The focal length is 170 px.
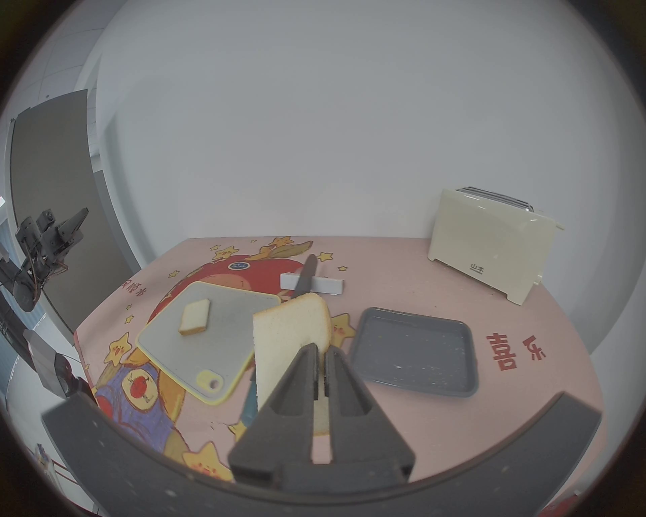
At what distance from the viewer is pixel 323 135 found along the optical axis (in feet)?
1.159

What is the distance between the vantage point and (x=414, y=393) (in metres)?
0.142

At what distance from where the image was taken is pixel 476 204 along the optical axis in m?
0.252

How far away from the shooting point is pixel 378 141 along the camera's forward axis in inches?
13.53

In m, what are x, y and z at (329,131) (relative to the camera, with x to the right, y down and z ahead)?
(0.016, -0.292, 0.347)

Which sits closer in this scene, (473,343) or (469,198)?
(473,343)

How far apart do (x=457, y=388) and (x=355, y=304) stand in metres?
0.178

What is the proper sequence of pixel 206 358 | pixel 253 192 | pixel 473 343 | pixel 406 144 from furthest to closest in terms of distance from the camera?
1. pixel 253 192
2. pixel 406 144
3. pixel 206 358
4. pixel 473 343

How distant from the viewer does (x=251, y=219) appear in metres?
0.507

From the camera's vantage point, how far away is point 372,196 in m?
0.418

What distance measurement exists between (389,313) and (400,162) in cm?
34.2

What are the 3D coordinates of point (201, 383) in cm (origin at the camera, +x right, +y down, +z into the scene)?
(-18.0, 18.3, 19.0)

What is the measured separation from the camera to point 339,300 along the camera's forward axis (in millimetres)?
279

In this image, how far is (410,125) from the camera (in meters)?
0.308

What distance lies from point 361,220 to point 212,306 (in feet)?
1.369

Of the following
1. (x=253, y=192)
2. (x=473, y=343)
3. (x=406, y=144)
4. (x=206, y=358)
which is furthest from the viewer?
(x=253, y=192)

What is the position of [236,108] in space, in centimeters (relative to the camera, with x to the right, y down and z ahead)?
(-22.0, -38.2, 32.9)

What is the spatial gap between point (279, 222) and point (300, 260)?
16.2cm

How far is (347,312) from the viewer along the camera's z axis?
25.7cm

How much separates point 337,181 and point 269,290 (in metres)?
0.302

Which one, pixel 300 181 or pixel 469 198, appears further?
pixel 300 181

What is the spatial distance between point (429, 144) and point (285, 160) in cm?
34.8

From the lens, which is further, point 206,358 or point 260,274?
point 260,274
